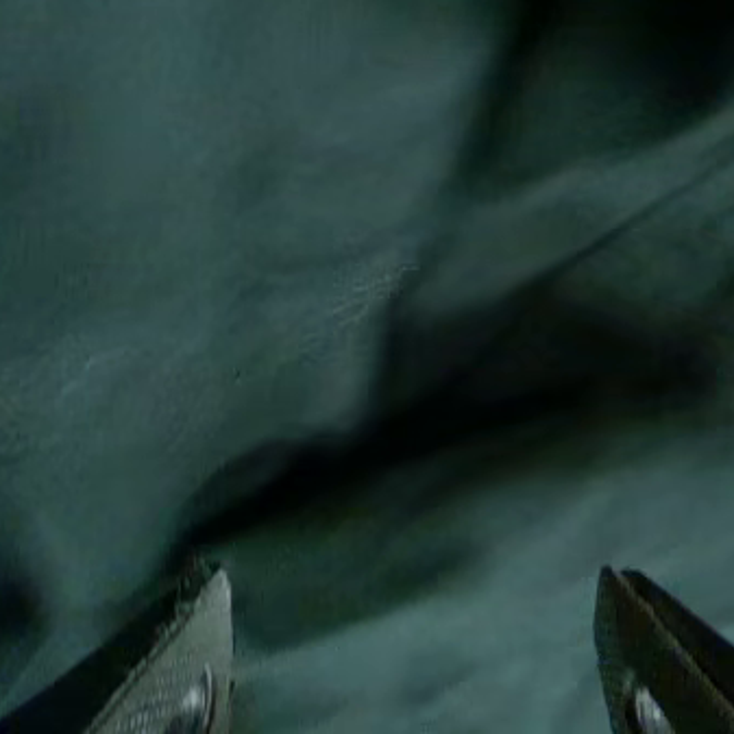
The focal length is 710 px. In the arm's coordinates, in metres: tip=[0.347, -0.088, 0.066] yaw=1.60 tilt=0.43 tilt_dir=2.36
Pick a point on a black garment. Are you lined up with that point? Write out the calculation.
Black garment: at (343, 268)
Where the gripper would land: (331, 450)
Gap right in the picture ~ 0.002 m
Gap up in the picture ~ 0.042 m
Picture right, in the arm's axes = (cos(yaw), sin(yaw)) = (cos(1.60), sin(1.60)) = (-0.029, 1.000)
Picture up, in the arm's axes = (-sin(yaw), cos(yaw)) = (-1.000, -0.029)
Move = gap right * picture right + gap up * picture up = 0.002 * (-0.029, 1.000) + 0.042 * (-1.000, -0.029) = (-0.042, 0.001) m
Target = tip + move = (0.347, -0.088) + (-0.042, 0.001) = (0.305, -0.087) m
Length of the move = sqrt((-0.042)**2 + 0.001**2) = 0.042 m
Lined up (within 0.02 m)? 0.042 >= 0.02, so no
